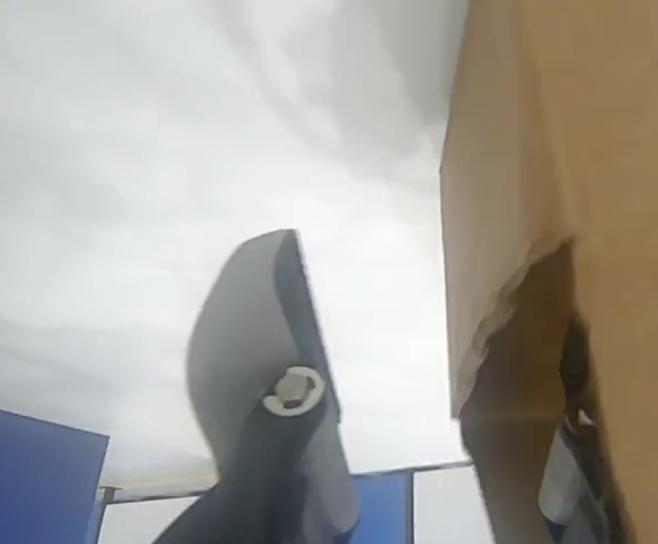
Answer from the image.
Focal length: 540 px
What depth does the camera see the spot at pixel (369, 531) at?
332.7 centimetres.
Depth to the spot at pixel (45, 366), please.
36.9 centimetres.
Checking: how far is the spot at pixel (59, 270) from my camera right now?
25.4 centimetres.
